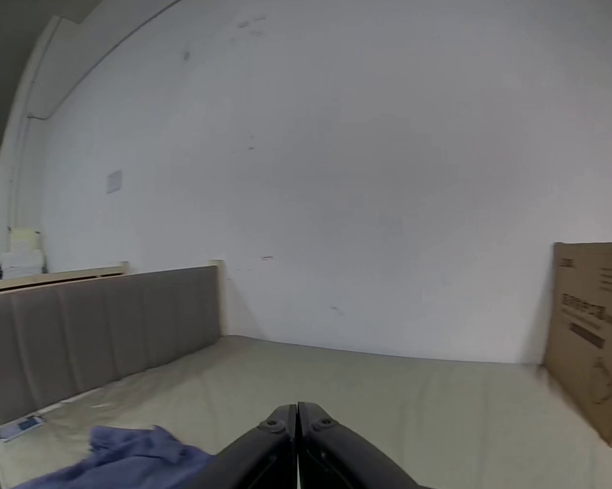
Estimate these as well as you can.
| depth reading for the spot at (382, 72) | 1063 millimeters |
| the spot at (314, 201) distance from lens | 1171 millimeters |
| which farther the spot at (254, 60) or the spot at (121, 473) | the spot at (254, 60) |
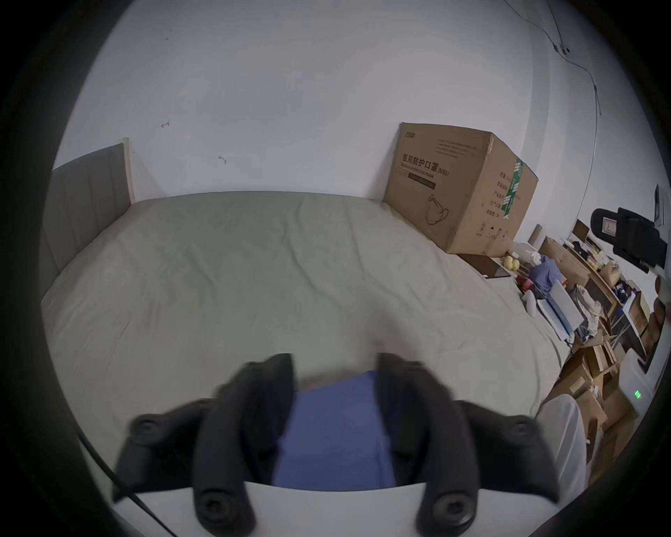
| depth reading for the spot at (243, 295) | 349 millimeters |
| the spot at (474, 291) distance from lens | 503 millimeters |
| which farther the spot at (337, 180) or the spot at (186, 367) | the spot at (337, 180) |
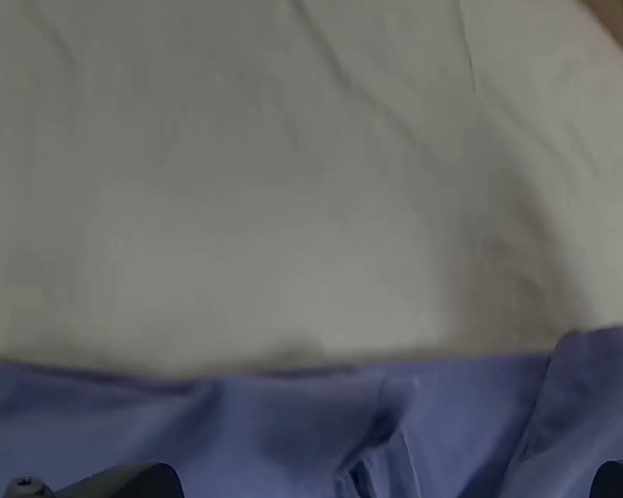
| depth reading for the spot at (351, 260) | 237 millimeters |
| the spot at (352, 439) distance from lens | 176 millimeters |
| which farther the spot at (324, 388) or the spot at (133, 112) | the spot at (133, 112) |
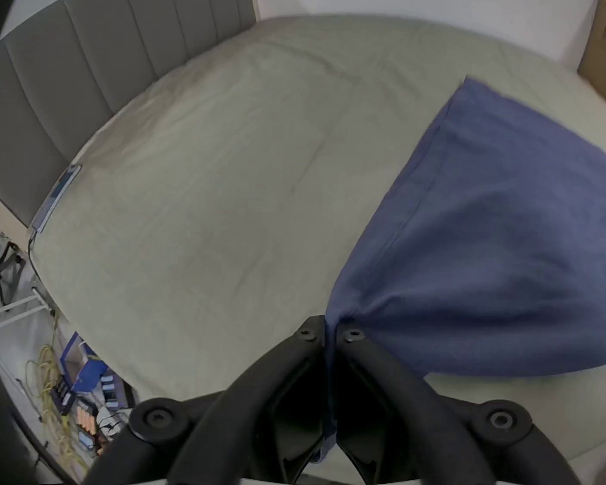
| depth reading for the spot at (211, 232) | 208 millimeters |
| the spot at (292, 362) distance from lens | 77 millimeters |
